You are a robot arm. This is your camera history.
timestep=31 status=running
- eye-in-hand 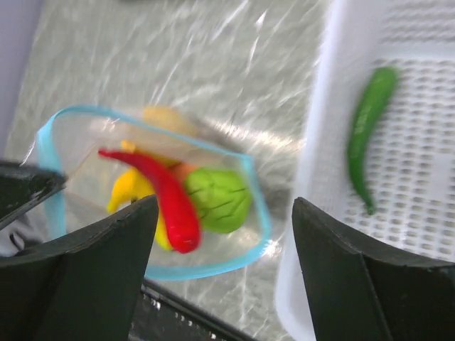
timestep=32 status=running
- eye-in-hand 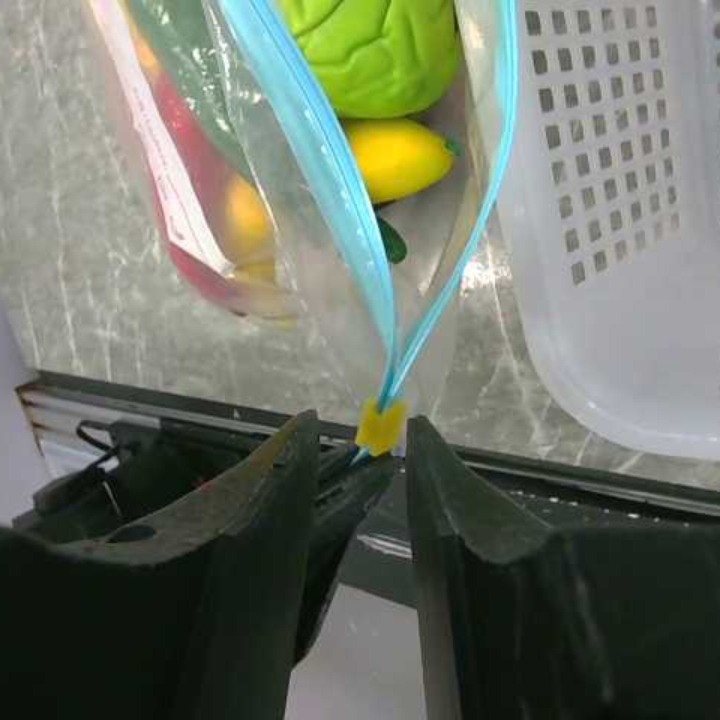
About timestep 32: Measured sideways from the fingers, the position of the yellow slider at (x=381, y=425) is 6 mm right.
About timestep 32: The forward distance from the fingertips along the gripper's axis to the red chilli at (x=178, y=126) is 92 mm.
